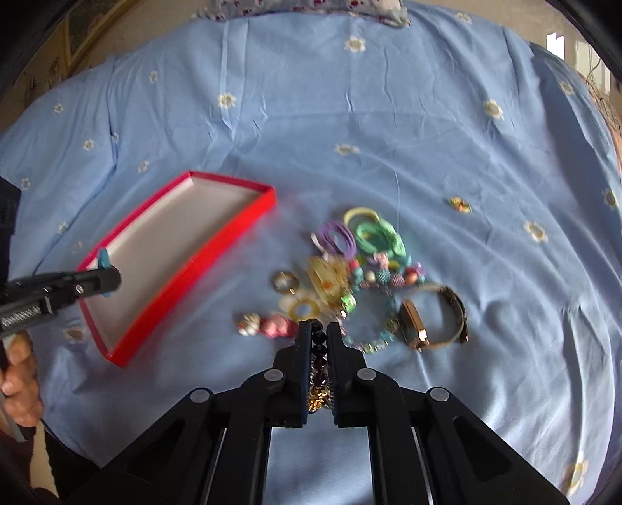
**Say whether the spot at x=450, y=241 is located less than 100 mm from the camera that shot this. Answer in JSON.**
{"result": false}

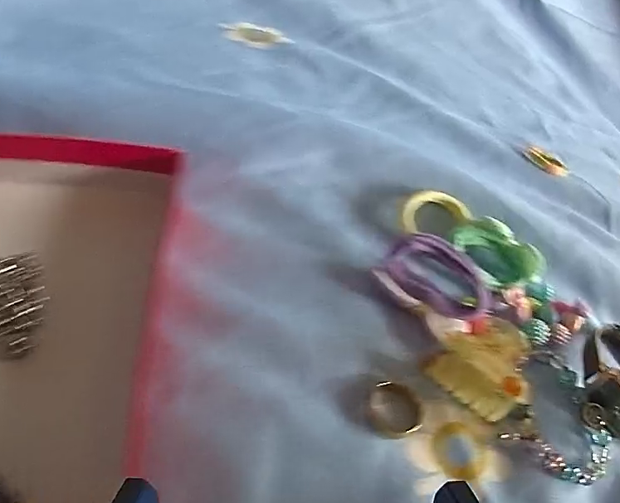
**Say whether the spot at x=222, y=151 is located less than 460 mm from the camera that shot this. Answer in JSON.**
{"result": true}

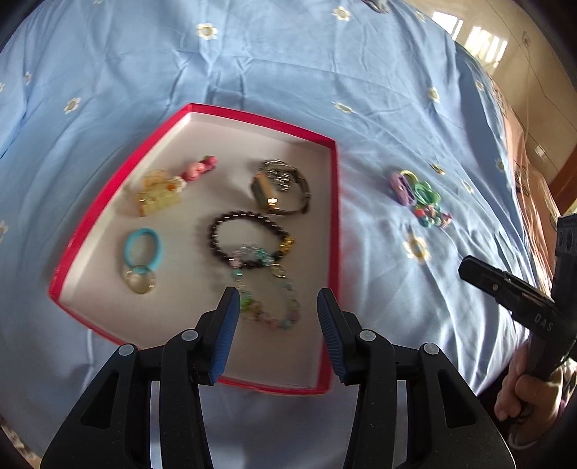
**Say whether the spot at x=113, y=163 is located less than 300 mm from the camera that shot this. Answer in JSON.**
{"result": true}

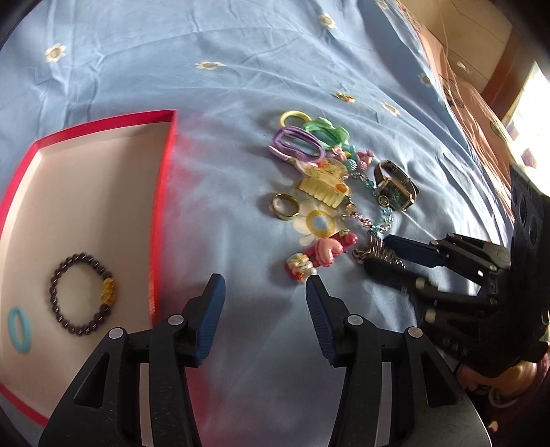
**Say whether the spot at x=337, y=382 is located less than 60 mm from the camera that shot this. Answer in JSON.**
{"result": false}

